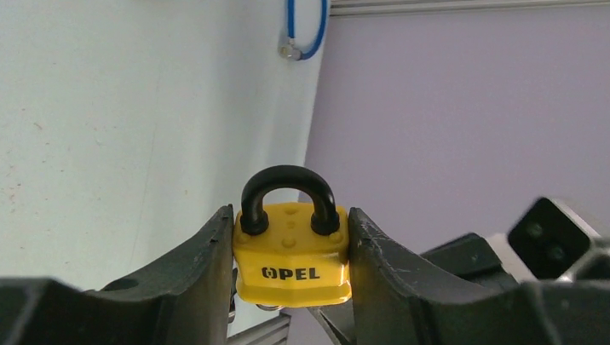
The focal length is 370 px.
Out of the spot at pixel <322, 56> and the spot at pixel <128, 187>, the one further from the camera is the spot at pixel <322, 56>.
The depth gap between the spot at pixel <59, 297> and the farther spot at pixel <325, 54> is 836 millimeters.
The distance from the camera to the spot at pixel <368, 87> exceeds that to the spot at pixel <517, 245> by 601 millimeters.
